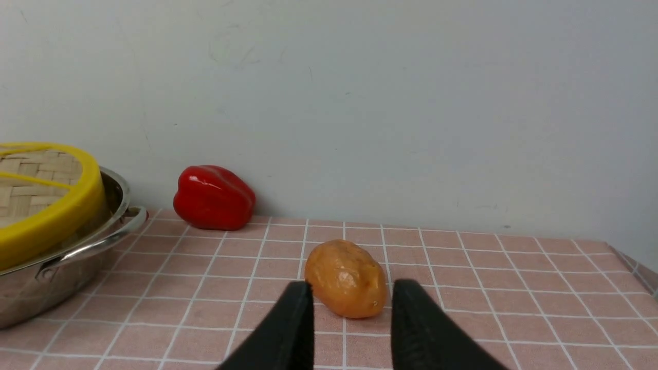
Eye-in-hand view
Q: Checking: how far is the surface at (601,66) from my camera right now (centimetres)?
A: About 51.4 cm
Q: Checking: how far is the surface at (461,41) from my camera right now (centimetres)?
A: About 51.4 cm
Q: Checking: how far is the surface at (553,136) from my camera right now (centimetres)?
A: About 55.0 cm
Q: Checking: how far is the surface at (571,287) from my camera right now (centimetres)?
A: About 48.6 cm
Q: Checking: how far is the surface at (384,354) from my camera right now (centimetres)?
A: About 38.5 cm
Q: Checking: how far is the surface at (301,272) from my camera right now (centimetres)?
A: About 49.1 cm
Q: what depth is the surface at (430,184) at
Answer in centimetres.
A: About 58.5 cm
Q: Say how far the surface at (553,136) is from the surface at (301,272). Answer in centimetres.
A: About 33.3 cm
